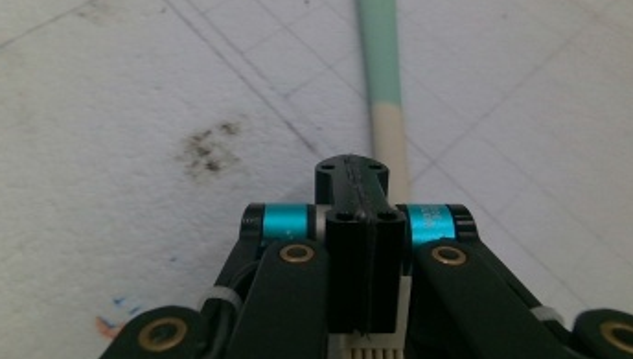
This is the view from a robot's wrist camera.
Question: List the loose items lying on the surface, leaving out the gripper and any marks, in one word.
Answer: Utensil

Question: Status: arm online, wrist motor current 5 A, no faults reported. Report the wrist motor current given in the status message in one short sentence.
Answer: The wrist motor current is 5 A.

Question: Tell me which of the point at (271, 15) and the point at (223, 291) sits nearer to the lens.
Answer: The point at (223, 291)

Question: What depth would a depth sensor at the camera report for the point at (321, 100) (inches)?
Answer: 5.2 inches

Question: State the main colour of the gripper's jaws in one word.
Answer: Black

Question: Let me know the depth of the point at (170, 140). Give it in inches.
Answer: 4.8 inches

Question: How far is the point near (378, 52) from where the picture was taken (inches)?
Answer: 5.6 inches

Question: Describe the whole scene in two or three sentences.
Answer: A black gripper with bright blue cylindrical parts is seen over a pale, whitish surface. A long utensil-like object with a mint green and beige handle runs beneath or behind the gripper. The surface has faint lines, a dark smudge and a few small coloured marks.

